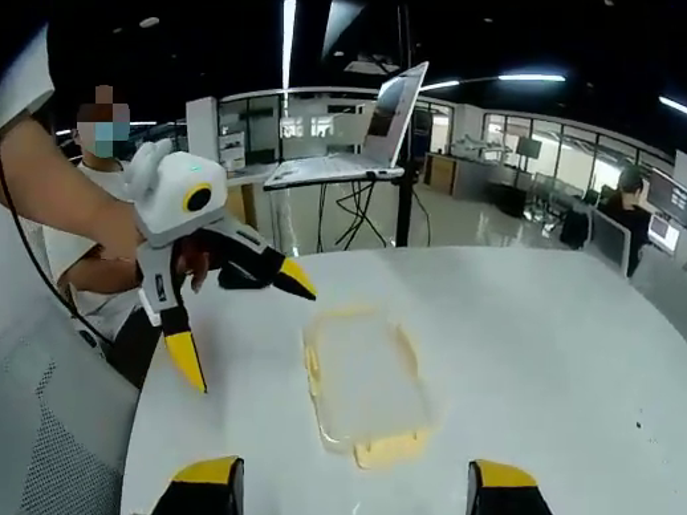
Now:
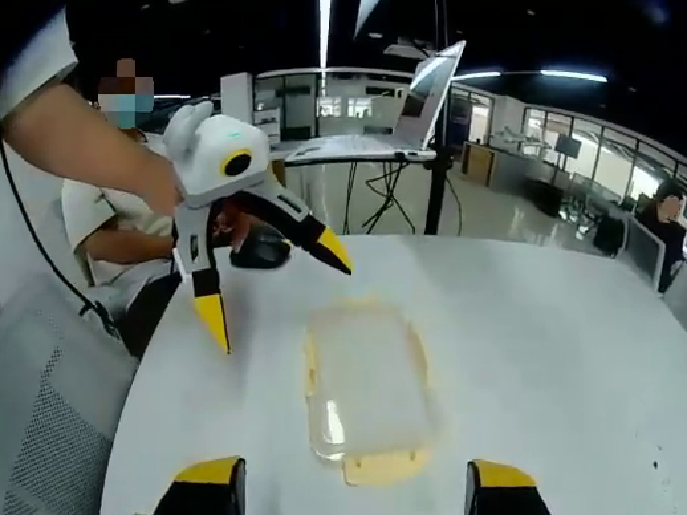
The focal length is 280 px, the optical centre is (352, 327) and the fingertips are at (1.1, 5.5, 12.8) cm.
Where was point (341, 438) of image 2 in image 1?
[346, 430]
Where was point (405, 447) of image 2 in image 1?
[406, 431]
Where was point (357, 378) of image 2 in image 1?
[354, 377]
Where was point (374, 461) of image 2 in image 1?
[382, 444]
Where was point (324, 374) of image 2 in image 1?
[324, 376]
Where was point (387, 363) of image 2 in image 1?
[380, 361]
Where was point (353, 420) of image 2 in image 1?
[354, 413]
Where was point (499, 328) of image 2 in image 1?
[477, 324]
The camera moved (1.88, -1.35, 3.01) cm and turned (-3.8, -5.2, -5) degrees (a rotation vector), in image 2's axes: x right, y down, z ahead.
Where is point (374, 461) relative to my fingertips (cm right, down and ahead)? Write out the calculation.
In image 1: (382, 444)
Lens distortion: small
Without the rotation = (382, 444) rotated by (3.8, 5.2, 5) degrees = (397, 427)
Shift in y = 427 − 461 = -34 px
Pixels from centre = 427 − 327 = 100 px
Depth = (focal length × move down − pixels from centre × move ahead) / shift = (280 × (-1.35) − 100 × 3.01) / (-34) = (-378 − 301) / (-34) = -679 / (-34) = 20.0 cm
Right of the camera ≈ 1.8 cm
Down from the camera ≈ 10.4 cm
Offset = (right, down, depth) − fingertips = (1.8, 10.4, 20.0) − (1.1, 5.5, 12.8) = (0.7, 4.9, 7.2) cm
Would the fingertips close on that exact spot? no
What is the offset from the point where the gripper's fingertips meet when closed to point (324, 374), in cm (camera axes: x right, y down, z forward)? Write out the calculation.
In image 1: (324, 376)
Lens distortion: small
Without the rotation = (324, 376) rotated by (3.8, 5.2, 5) degrees = (346, 355)
Shift in x = 346 − 324 = 22 px
Pixels from centre = 346 − 352 = -6 px
Depth = (focal length × move right − pixels from centre × move ahead) / shift = (280 × 1.88 − (-6) × 3.01) / 22 = (526.4 − (-18.06)) / 22 = 544.46 / 22 = 24.7 cm
Right of the camera = (x − centre x) × depth / focal length = (324 − 352) × 24.7 / 280 = -2.5 cm
Down from the camera = (y − centre y) × depth / focal length = (374 − 327) × 24.7 / 280 = 4.1 cm
Offset = (right, down, depth) − fingertips = (-2.5, 4.1, 24.7) − (1.1, 5.5, 12.8) = (-3.6, -1.4, 11.9) cm
Would the fingertips close on that exact spot? no
